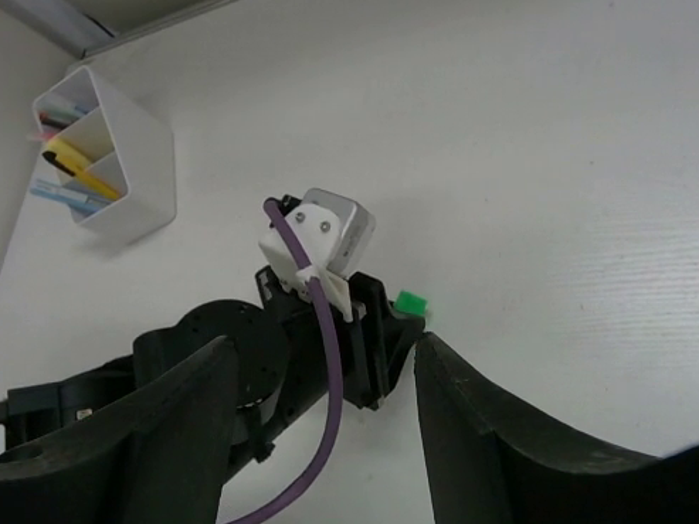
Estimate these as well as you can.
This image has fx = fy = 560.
the surface at x=360, y=502 depth from viewpoint - 44.2 cm.
the surface at x=7, y=36 depth beyond the surface at x=99, y=489 - 80.0 cm.
camera depth of the surface at x=240, y=77 - 69.9 cm.
spatial distance the surface at x=99, y=489 to the surface at x=34, y=393 - 26.4 cm.
greater camera distance (the surface at x=34, y=393, the surface at x=479, y=266) - The surface at x=479, y=266.
the surface at x=136, y=316 depth - 64.0 cm.
